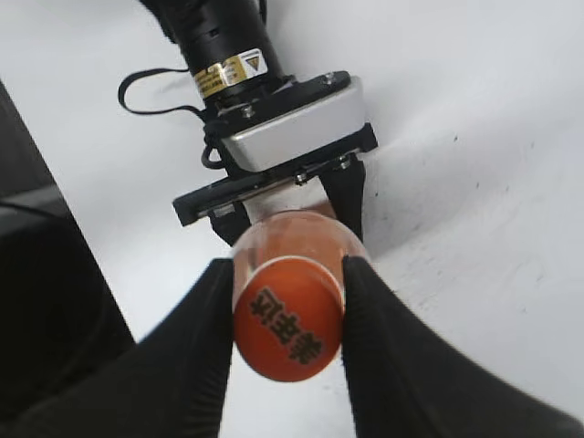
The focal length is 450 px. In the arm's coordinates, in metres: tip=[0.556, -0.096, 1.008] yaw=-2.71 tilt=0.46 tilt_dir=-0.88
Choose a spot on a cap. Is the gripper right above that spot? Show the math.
Cap: at (287, 330)
Spot straight below the gripper: (289, 296)
Gap right in the picture ≈ 0.001 m
Gap up in the picture ≈ -0.006 m
Picture right, in the arm's axes = (cos(yaw), sin(yaw)) = (cos(-2.71), sin(-2.71)) = (-0.908, -0.418)
Picture up, in the arm's axes = (-sin(yaw), cos(yaw)) = (0.418, -0.908)
Move = gap right × picture right + gap up × picture up = 0.001 × (-0.908, -0.418) + (-0.006) × (0.418, -0.908) = (-0.003, 0.005) m
Target = tip + move = (0.556, -0.096) + (-0.003, 0.005) = (0.553, -0.091) m
Length of the move = √((-0.003)² + 0.005²) = 0.006 m
Lined up (within 0.02 m)? 0.006 < 0.02, so yes
